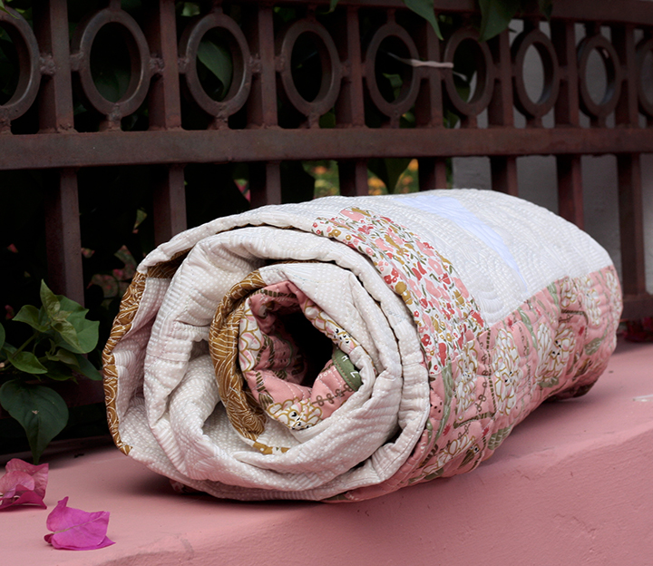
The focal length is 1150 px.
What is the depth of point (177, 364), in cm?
73.9
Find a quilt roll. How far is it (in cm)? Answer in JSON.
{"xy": [354, 342], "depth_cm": 69.4}
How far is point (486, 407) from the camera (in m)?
0.74
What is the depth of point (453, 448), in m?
0.73
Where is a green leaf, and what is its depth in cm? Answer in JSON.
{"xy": [69, 322], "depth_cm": 85.6}
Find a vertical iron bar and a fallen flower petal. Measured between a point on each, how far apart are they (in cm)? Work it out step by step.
Vertical iron bar: pixel (630, 170), depth ~ 131.7 cm
Fallen flower petal: pixel (77, 528), depth ~ 68.0 cm
Difference across the image ~ 56.4 cm
Depth difference = 131.7 - 68.0 = 63.7 cm
Straight-line distance = sqrt(difference across the image**2 + depth difference**2) = sqrt(56.4**2 + 63.7**2) = 85.1 cm
